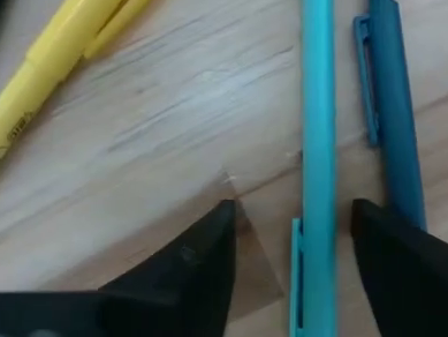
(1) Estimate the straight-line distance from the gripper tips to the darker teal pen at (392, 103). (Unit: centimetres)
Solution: 4.3 centimetres
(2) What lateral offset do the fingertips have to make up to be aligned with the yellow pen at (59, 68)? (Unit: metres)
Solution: left 0.061 metres
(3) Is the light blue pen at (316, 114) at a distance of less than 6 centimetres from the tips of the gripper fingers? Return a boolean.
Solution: true
